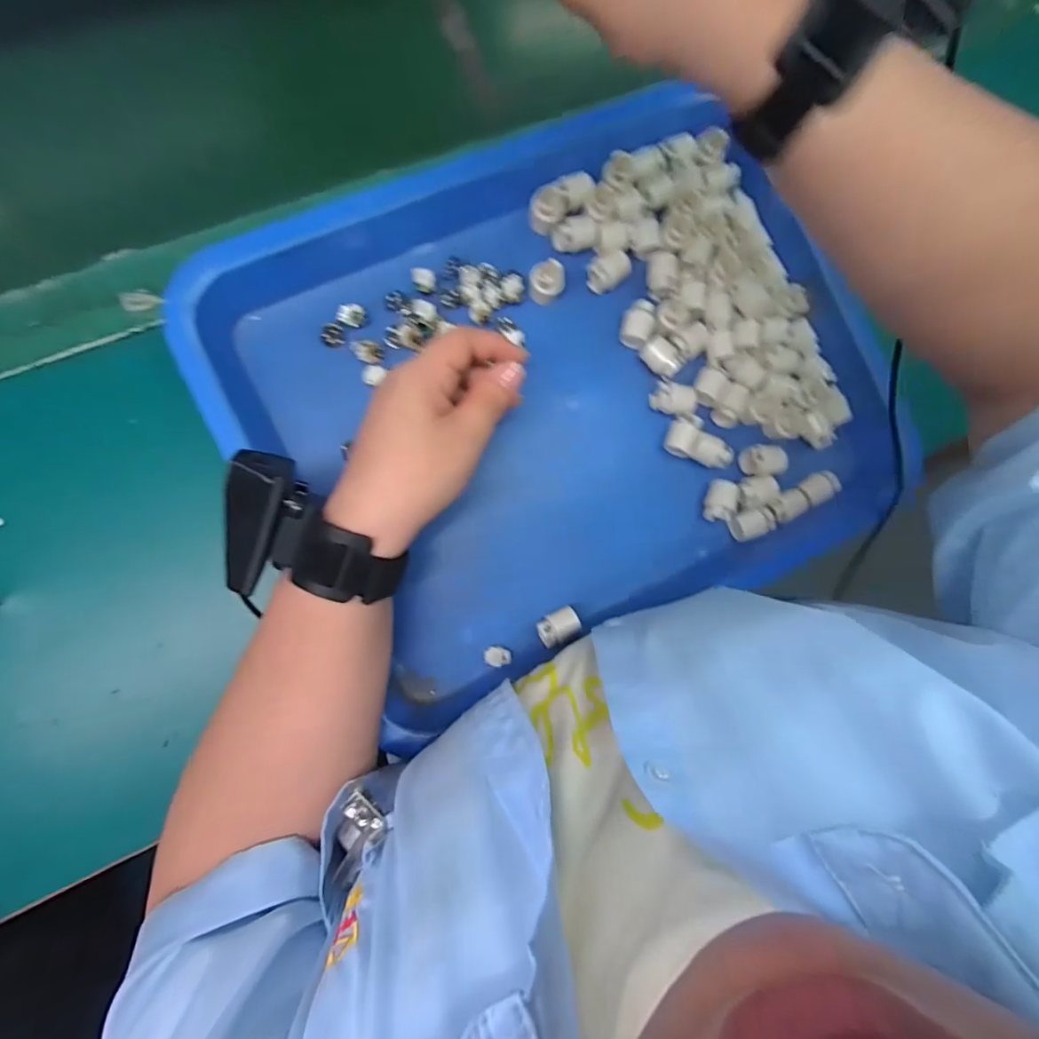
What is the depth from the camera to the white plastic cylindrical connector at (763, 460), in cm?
37.5
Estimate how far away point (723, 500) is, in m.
0.358
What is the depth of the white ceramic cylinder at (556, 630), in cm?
34.7
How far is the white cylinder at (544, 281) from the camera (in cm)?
35.1
